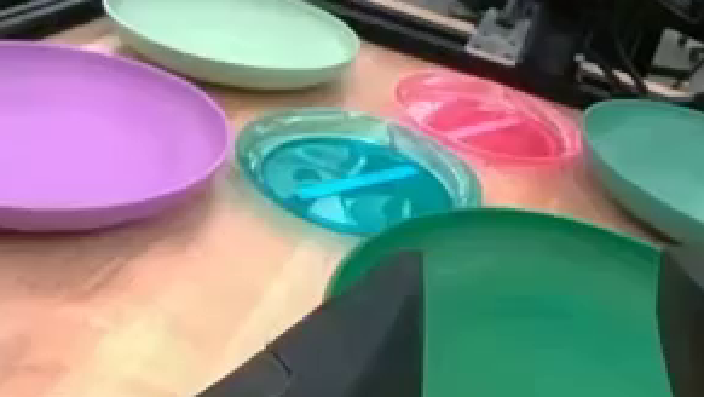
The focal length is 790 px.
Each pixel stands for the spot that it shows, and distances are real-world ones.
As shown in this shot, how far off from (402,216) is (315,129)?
0.381ft

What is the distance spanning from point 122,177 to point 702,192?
0.44 meters

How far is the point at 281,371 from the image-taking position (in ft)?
0.23

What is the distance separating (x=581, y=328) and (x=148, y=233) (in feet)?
0.75

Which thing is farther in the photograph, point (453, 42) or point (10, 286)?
point (453, 42)

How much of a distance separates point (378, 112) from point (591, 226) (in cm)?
21.9

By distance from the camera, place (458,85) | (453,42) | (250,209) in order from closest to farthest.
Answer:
(250,209) < (458,85) < (453,42)

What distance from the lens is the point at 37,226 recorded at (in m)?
0.38

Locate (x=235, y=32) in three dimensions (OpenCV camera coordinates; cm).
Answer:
(-9.7, -14.3, 68.6)

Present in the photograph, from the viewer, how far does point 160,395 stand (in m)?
0.32

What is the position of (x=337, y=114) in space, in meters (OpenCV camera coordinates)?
(-0.009, -0.061, 0.578)

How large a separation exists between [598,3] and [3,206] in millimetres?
539

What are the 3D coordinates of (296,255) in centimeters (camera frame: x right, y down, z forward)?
(-2.7, 2.9, 42.0)

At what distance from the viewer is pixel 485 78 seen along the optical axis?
2.475 ft

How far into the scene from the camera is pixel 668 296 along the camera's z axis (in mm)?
96

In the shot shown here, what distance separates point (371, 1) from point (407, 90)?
23.4 cm

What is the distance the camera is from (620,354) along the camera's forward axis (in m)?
0.39

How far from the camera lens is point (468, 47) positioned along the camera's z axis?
30.20 inches

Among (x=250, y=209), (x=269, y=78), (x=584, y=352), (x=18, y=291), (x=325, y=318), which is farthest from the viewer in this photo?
(x=269, y=78)

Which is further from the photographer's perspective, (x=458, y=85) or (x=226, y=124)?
(x=458, y=85)

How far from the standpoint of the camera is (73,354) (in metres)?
0.33

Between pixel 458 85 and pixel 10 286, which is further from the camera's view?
pixel 458 85

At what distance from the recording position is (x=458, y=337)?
1.251 ft
